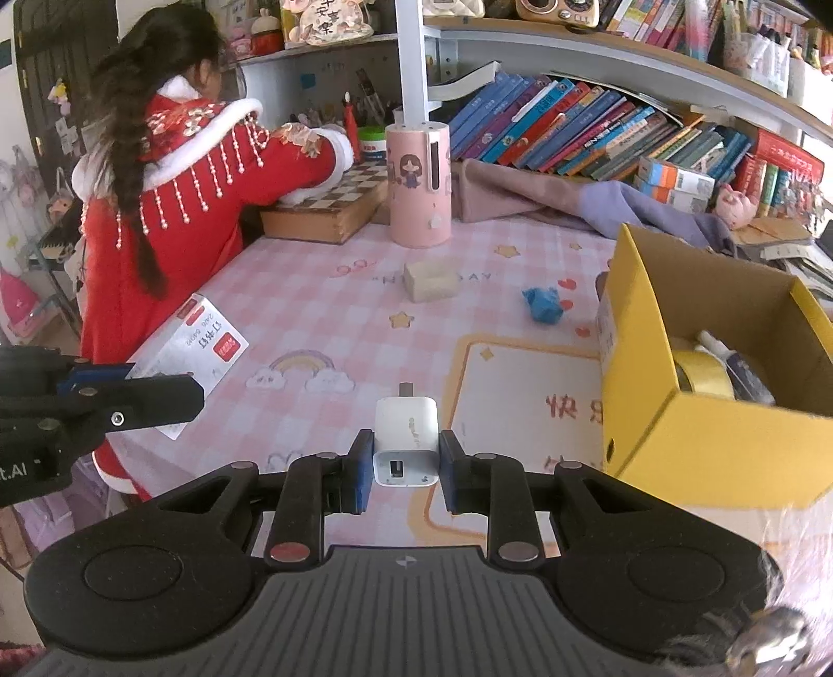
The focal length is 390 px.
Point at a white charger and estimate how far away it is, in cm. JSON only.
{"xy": [406, 450], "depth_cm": 12.2}
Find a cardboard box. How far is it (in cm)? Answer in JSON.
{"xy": [686, 447], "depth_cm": 18.3}
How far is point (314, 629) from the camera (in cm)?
4.0
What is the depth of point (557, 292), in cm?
41.1
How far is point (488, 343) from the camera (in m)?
0.370
